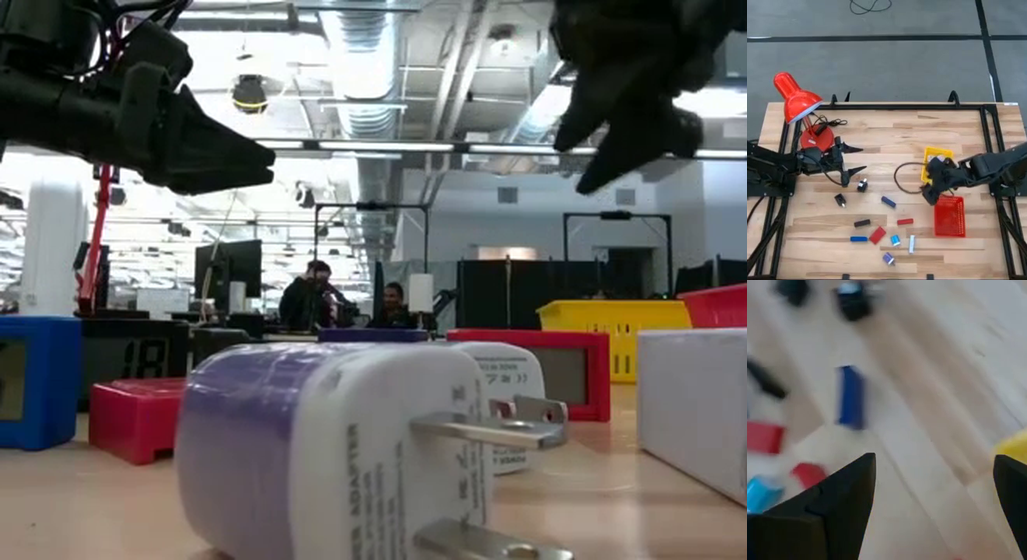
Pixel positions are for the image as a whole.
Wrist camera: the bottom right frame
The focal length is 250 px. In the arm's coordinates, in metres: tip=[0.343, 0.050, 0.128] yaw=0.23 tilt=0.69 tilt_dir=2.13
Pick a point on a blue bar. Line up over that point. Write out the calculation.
Blue bar: pixel (848, 397)
Where the gripper would land: (962, 481)
Gap right in the picture ≈ -0.105 m
Gap up in the picture ≈ 0.081 m
Picture right, in the arm's axes = (cos(yaw), sin(yaw)) = (cos(0.23), sin(0.23)) = (0.974, 0.228)
Picture up, in the arm's axes = (-sin(yaw), cos(yaw)) = (-0.228, 0.974)
Move = gap right × picture right + gap up × picture up = -0.105 × (0.974, 0.228) + 0.081 × (-0.228, 0.974) = (-0.121, 0.055) m
Goal = tip + move = (0.343, 0.050) + (-0.121, 0.055) = (0.222, 0.105) m
Length of the move = √((-0.121)² + 0.055²) = 0.133 m
Lined up to begin with (within 0.02 m)? 0.133 ≥ 0.02, so no
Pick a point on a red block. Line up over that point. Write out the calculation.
Red block: pixel (755, 436)
Where the gripper would land: (962, 481)
Gap right in the picture ≈ -0.231 m
Gap up in the picture ≈ 0.052 m
Picture right, in the arm's axes = (cos(yaw), sin(yaw)) = (cos(0.23), sin(0.23)) = (0.974, 0.228)
Picture up, in the arm's axes = (-sin(yaw), cos(yaw)) = (-0.228, 0.974)
Move = gap right × picture right + gap up × picture up = -0.231 × (0.974, 0.228) + 0.052 × (-0.228, 0.974) = (-0.237, -0.002) m
Goal = tip + move = (0.343, 0.050) + (-0.237, -0.002) = (0.106, 0.048) m
Length of the move = √((-0.237)² + (-0.002)²) = 0.237 m
Lined up to begin with (within 0.02 m)? 0.237 ≥ 0.02, so no
